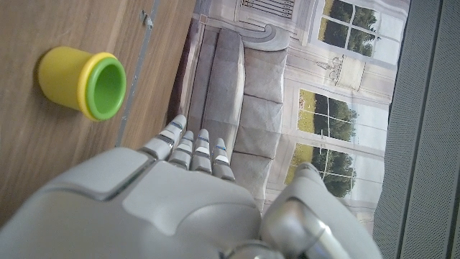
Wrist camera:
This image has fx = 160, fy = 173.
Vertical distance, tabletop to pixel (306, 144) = 49.3 centimeters
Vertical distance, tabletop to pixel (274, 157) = 39.5 centimeters
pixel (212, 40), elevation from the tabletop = 8.1 centimeters
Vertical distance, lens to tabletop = 14.3 centimeters
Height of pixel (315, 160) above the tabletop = 54.1 centimeters
